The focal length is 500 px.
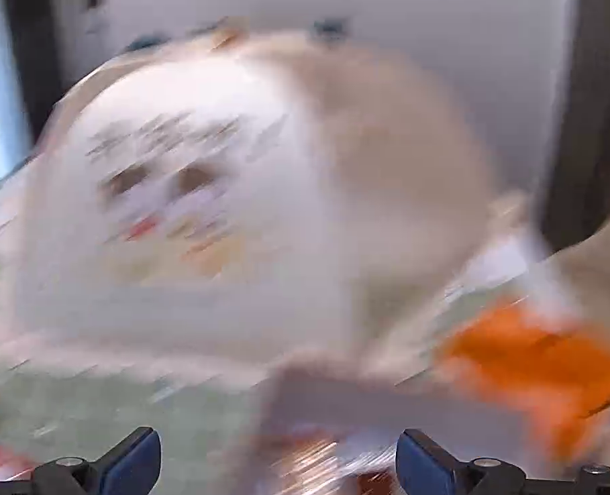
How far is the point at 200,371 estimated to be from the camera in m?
0.433

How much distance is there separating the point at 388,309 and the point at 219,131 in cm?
22.8

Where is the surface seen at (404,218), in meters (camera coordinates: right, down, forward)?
(0.103, -0.032, 0.514)

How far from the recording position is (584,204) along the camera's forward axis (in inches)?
65.52

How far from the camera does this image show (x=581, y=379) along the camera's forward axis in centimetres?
33.2

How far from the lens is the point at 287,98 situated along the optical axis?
1.516ft

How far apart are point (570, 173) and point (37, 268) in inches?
73.61

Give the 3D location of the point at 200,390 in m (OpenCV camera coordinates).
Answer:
(-0.091, 0.123, 0.418)

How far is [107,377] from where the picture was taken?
42.8 cm

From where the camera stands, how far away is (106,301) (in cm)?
45.0

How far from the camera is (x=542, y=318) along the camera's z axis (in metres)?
0.369

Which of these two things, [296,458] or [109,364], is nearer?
[296,458]

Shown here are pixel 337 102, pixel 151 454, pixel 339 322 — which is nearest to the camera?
pixel 151 454

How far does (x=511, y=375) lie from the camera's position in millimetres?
361

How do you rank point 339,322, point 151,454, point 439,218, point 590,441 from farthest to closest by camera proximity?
point 439,218
point 339,322
point 590,441
point 151,454

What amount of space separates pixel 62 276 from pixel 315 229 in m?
0.251

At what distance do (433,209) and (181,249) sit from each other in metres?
0.292

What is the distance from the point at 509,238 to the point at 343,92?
0.308m

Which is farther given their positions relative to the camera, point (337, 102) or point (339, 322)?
point (337, 102)

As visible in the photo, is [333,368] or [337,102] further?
[337,102]

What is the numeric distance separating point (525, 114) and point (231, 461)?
1.974 metres

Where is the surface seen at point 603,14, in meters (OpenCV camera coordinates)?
(1.023, -0.841, 1.369)

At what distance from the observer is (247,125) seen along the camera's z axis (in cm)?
45.3
